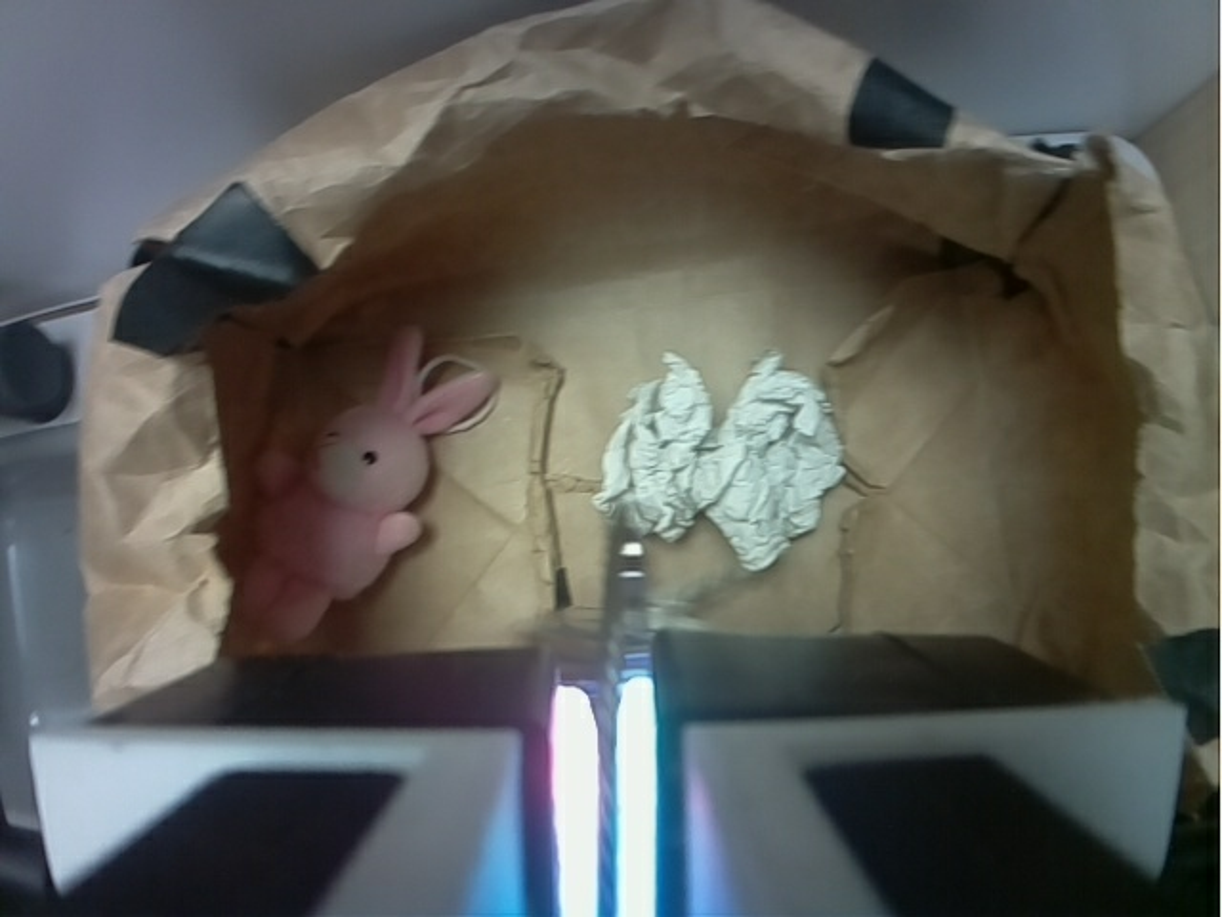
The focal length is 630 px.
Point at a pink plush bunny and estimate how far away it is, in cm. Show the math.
Pixel: (333, 524)
Endpoints: (317, 444), (411, 542)
Size in pixels = √((411 − 317)² + (542 − 444)²) = 136 px
Physical size ≈ 4.3 cm
Distance from the camera = focal length × physical size ÷ size in pixels = 630 × 4.3 ÷ 136 = 19.9 cm
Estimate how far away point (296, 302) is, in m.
0.192
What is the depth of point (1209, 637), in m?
0.104
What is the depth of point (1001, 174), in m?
0.110
